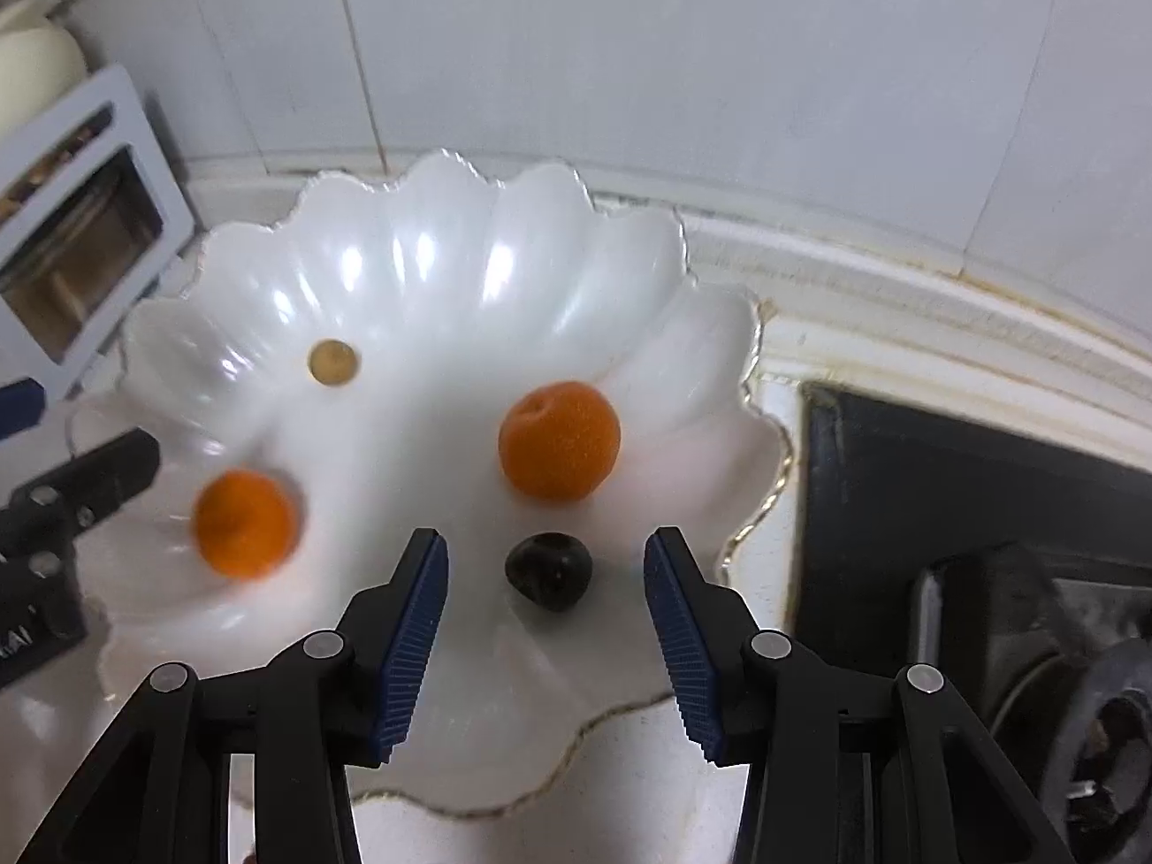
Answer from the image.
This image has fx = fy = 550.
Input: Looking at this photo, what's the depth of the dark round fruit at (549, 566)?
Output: Close to 18 centimeters.
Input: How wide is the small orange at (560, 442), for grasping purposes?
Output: Something like 5 centimeters.
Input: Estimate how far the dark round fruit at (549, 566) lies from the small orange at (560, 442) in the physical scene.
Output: Estimated: 4 centimeters.
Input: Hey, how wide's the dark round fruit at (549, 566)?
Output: That'd be about 3 centimeters.
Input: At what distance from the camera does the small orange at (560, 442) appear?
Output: About 19 centimeters from the camera.
